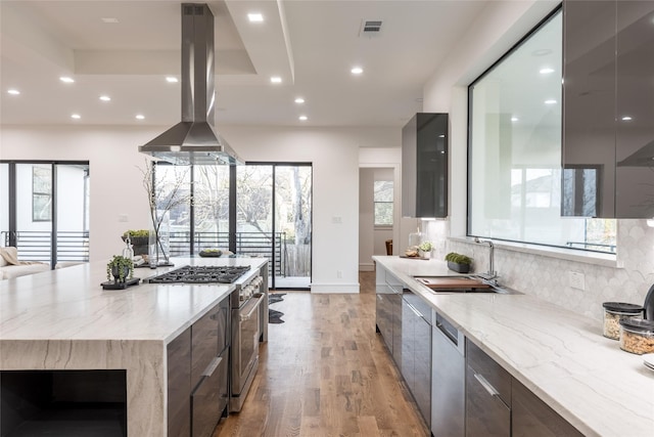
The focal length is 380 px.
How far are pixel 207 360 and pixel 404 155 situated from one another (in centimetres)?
327

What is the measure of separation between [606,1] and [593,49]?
143mm

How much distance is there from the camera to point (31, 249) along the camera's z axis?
7.06 m

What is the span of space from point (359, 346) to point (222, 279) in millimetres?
2049

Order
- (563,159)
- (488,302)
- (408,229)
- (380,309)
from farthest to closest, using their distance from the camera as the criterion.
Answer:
1. (408,229)
2. (380,309)
3. (488,302)
4. (563,159)

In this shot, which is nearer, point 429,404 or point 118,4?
point 429,404

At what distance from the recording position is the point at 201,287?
2383 millimetres

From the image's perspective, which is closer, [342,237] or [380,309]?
[380,309]

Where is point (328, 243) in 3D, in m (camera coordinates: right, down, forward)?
(0.03, 0.45, 7.00)

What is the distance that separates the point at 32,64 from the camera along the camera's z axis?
3.83 meters

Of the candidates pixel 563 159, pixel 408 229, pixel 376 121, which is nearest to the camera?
pixel 563 159

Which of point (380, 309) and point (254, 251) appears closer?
point (380, 309)

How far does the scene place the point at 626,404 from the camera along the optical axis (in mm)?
955

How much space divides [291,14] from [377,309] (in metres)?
3.16

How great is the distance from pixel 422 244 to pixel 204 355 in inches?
122

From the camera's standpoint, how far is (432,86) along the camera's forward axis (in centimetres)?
450

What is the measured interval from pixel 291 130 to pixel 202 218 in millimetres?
2349

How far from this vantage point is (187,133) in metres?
3.02

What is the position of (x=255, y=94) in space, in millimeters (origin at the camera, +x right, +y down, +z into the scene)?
(-948, -1651, 5039)

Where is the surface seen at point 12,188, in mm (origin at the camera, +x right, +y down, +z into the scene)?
(-5783, -545, 6945)

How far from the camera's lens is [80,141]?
6.95 m

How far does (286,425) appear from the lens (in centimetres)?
251

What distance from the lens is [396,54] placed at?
3895mm
